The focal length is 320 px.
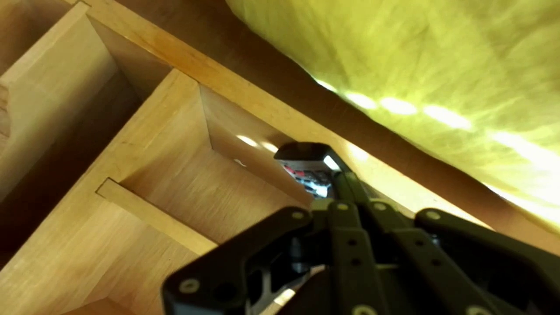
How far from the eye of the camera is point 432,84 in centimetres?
17.0

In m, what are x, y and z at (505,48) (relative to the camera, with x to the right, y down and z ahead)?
(0.088, -0.044, 0.127)

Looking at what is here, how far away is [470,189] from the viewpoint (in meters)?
0.341

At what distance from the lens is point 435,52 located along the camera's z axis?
153 mm

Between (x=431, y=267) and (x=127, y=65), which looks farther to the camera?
(x=127, y=65)

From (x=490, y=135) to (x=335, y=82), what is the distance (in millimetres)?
98

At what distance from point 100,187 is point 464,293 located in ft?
0.550

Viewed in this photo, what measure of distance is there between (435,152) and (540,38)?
0.129 meters

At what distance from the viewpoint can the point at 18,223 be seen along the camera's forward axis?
24.4cm

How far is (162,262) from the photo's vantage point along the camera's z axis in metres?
0.293

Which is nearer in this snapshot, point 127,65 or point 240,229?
point 127,65

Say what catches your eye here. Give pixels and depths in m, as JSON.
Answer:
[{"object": "shelf", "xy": [144, 127], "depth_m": 0.182}]

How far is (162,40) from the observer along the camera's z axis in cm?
19.7

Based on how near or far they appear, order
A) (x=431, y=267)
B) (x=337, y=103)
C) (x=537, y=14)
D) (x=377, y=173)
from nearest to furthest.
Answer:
(x=431, y=267) < (x=537, y=14) < (x=377, y=173) < (x=337, y=103)

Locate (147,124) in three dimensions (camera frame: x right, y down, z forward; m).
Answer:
(-0.077, -0.019, 0.182)

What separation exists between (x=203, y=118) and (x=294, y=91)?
14.3cm

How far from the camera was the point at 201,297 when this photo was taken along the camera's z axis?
82 mm

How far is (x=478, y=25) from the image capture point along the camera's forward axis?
0.424ft
